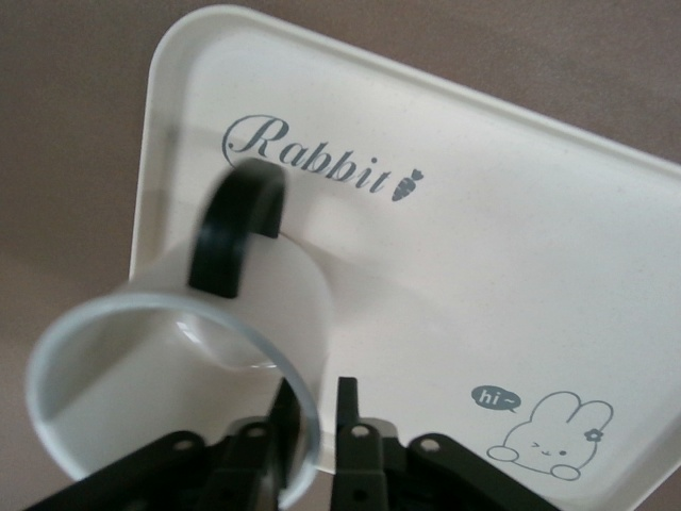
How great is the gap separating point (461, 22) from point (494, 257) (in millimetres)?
97

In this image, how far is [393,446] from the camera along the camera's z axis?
0.397ft

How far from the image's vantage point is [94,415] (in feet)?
0.50

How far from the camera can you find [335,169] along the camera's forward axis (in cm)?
17.8

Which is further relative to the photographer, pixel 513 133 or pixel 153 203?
pixel 153 203

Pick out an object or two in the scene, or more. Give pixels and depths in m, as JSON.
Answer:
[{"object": "cup", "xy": [161, 351], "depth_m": 0.188}]

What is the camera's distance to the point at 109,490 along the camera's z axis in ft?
0.31

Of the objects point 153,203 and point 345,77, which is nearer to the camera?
point 345,77

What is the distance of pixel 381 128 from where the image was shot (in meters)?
0.17

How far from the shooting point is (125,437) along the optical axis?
156 millimetres

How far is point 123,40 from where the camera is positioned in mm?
167

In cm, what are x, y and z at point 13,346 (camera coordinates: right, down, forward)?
(-19.6, 5.1, 24.2)

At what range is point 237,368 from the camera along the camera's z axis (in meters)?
0.20

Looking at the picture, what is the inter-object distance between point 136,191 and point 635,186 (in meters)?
0.22

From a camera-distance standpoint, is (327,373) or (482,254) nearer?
(482,254)

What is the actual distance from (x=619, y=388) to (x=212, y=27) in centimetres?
25.4

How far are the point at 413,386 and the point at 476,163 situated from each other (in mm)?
122

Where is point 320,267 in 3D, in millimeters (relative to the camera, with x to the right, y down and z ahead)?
(-11, 4, 198)
